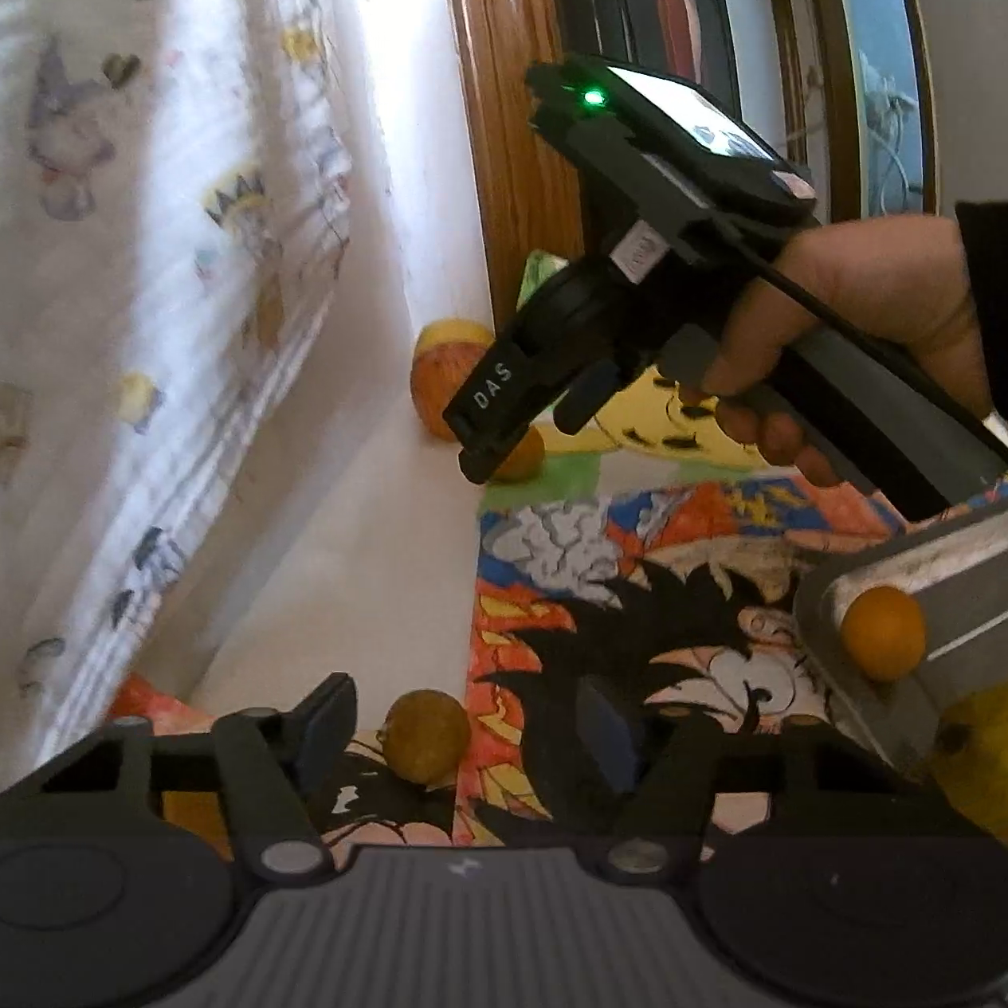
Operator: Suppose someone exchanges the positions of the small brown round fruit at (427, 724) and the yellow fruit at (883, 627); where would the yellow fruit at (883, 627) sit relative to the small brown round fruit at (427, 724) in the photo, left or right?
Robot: left
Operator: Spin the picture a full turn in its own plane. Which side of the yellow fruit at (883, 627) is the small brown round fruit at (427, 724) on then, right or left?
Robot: left
